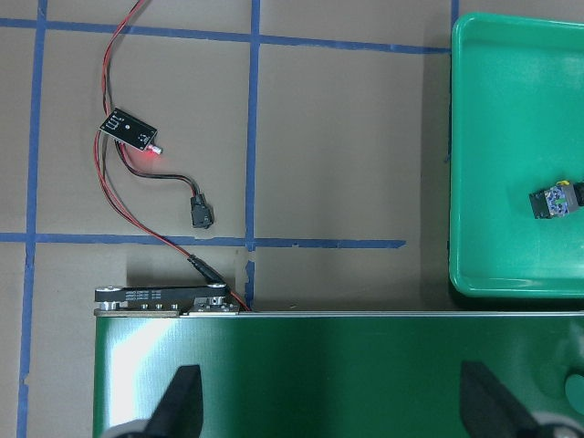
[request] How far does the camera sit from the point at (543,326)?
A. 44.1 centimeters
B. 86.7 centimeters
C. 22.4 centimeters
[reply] A
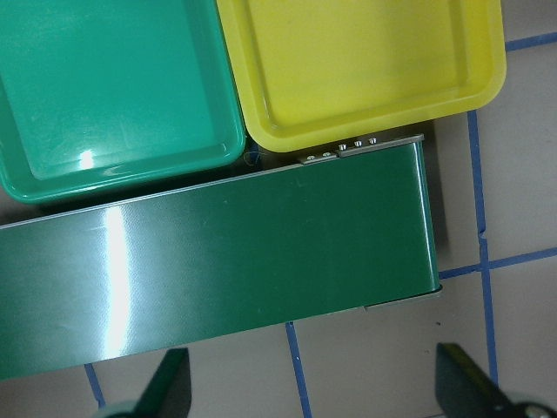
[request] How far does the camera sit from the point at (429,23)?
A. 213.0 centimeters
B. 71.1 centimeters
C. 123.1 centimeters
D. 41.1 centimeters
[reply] D
